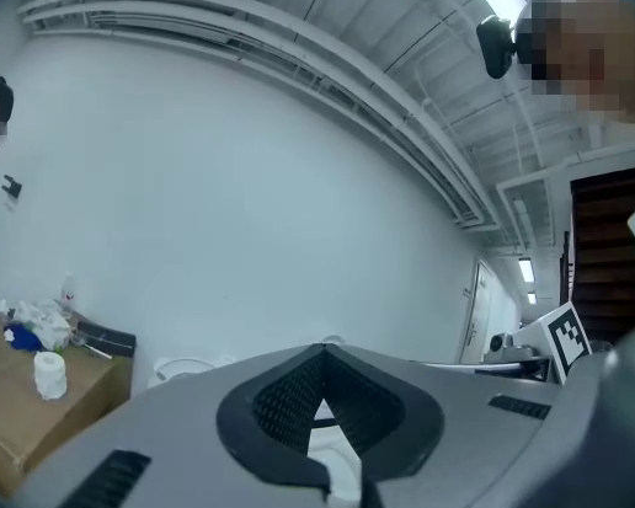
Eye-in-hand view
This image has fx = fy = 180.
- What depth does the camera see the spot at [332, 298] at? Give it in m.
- 1.197 m
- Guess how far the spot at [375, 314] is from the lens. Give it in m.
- 1.347 m
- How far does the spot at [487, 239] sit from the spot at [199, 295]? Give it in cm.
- 363.9 cm
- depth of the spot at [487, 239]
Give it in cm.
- 231.0 cm
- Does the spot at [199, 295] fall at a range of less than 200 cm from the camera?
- Yes
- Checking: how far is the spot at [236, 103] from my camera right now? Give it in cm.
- 99.5 cm
